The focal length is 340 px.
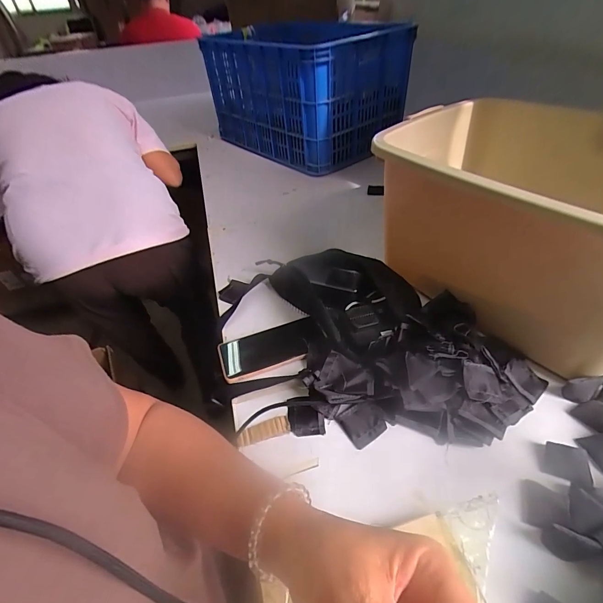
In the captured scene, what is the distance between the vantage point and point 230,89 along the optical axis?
48.40 inches

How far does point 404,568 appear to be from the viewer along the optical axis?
174 millimetres

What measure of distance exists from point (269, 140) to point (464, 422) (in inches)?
42.80

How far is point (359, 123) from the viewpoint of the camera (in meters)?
1.016

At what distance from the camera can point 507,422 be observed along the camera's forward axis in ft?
1.340

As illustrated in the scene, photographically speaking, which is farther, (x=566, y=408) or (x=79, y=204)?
(x=79, y=204)

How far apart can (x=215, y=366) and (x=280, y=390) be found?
758mm

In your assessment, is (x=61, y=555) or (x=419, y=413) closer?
(x=61, y=555)

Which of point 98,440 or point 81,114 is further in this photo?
point 81,114

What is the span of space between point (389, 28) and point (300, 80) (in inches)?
11.69

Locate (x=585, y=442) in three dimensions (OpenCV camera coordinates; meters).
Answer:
(0.327, 0.163, 0.395)

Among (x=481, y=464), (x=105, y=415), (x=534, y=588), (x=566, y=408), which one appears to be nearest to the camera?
(x=105, y=415)

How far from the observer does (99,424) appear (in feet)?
0.855

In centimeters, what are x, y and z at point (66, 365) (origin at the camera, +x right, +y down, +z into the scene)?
(-17.9, 4.9, 26.1)

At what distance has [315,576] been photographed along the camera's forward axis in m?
0.181

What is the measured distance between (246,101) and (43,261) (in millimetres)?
860

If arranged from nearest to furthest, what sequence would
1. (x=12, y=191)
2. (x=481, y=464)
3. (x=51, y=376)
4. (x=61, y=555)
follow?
(x=61, y=555) → (x=51, y=376) → (x=481, y=464) → (x=12, y=191)

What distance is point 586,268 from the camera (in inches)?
14.50

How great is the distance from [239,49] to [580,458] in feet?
4.180

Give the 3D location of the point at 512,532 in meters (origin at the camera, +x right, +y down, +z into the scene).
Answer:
(0.211, 0.230, 0.342)

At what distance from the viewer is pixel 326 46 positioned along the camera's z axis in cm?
84.3

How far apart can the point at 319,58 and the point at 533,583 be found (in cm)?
108.0

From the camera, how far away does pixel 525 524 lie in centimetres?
34.8
